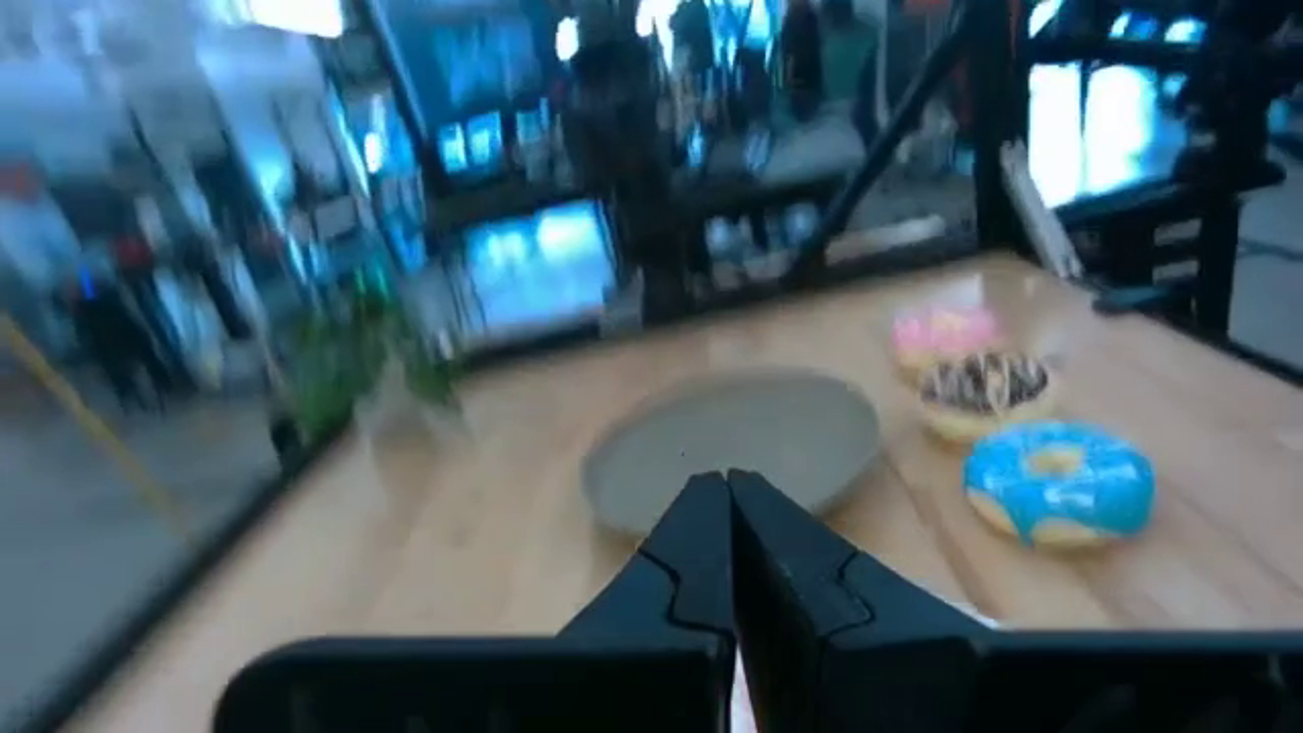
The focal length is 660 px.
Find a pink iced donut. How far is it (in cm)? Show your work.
Location: (939, 334)
Edge pixels: (894, 350), (992, 315)
Apparent size = √((992 − 894)² + (350 − 315)²) = 104 px
True size ≈ 7.8 cm
Distance from the camera = focal length × true size / apparent size = 660 × 7.8 / 104 = 49.5 cm
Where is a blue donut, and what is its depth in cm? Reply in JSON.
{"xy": [1055, 477], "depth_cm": 32.0}
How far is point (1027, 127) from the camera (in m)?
0.623
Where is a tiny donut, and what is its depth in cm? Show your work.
Location: (988, 389)
Edge pixels: (920, 410), (1053, 377)
Apparent size = √((1053 − 920)² + (410 − 377)²) = 137 px
True size ≈ 8.1 cm
Distance from the camera = focal length × true size / apparent size = 660 × 8.1 / 137 = 39.0 cm
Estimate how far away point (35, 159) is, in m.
3.053
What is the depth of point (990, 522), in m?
0.339
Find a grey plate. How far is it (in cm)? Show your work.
Location: (780, 424)
Edge pixels: (583, 468), (878, 428)
Apparent size = √((878 − 583)² + (468 − 428)²) = 298 px
True size ≈ 19.6 cm
Distance from the camera = focal length × true size / apparent size = 660 × 19.6 / 298 = 43.4 cm
